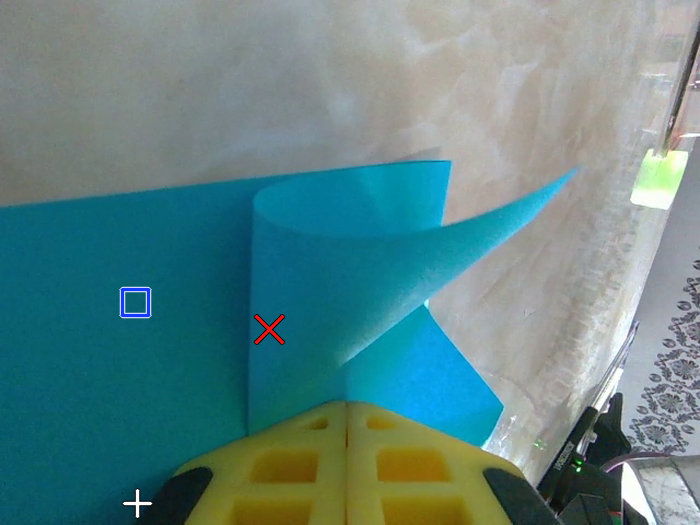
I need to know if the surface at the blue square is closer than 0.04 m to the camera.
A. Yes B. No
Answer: B
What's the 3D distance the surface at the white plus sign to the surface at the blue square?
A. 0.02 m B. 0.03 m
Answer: B
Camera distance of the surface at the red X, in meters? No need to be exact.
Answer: 0.07 m
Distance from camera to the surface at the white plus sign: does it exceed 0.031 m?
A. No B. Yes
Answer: B
